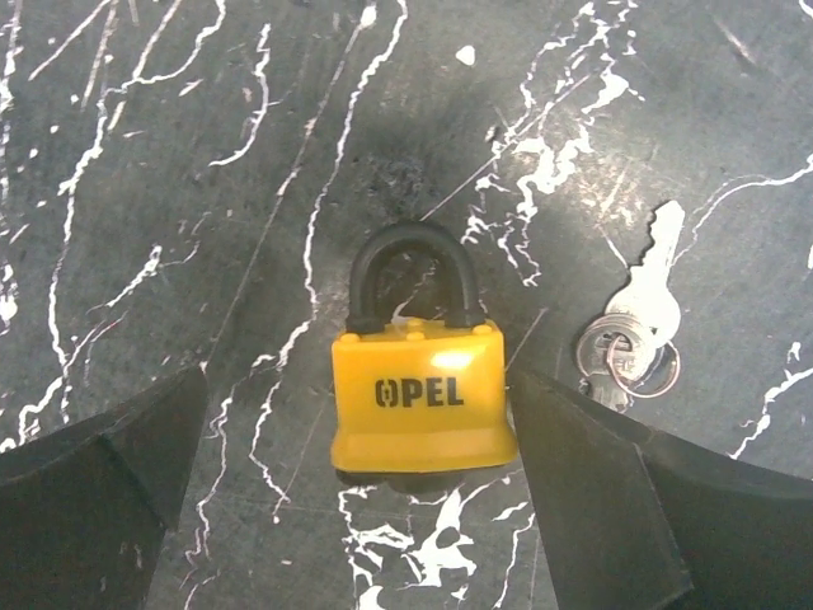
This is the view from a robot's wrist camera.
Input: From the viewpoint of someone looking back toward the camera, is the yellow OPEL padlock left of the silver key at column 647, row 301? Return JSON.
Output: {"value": "no"}
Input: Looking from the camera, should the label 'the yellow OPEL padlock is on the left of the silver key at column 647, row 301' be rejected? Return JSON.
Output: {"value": "no"}
